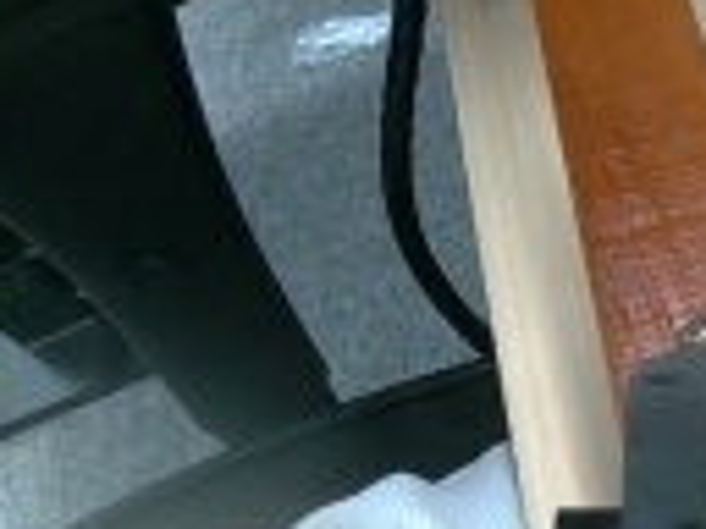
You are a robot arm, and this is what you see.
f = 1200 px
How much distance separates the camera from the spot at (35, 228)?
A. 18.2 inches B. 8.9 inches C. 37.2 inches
A
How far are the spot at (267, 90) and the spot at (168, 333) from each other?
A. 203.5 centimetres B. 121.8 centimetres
B
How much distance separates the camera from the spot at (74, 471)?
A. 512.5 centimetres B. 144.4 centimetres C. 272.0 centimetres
B
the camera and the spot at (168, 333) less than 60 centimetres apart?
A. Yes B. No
A
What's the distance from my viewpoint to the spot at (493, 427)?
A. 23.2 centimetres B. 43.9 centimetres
B
